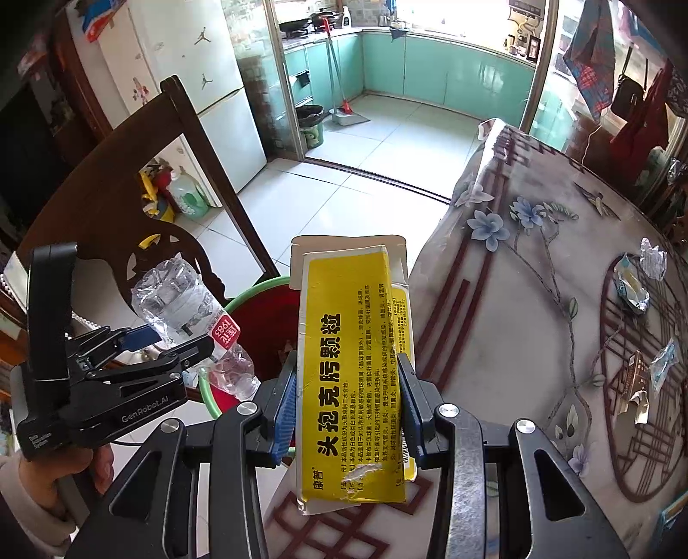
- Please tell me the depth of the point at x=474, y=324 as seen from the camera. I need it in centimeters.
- 23.6 cm
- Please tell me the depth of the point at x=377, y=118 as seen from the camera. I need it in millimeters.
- 1850 mm
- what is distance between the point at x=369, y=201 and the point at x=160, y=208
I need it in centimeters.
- 127.7 cm
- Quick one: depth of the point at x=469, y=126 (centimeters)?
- 177.1 cm
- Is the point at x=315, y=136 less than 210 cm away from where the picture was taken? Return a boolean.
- true
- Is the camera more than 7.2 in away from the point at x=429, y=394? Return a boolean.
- false
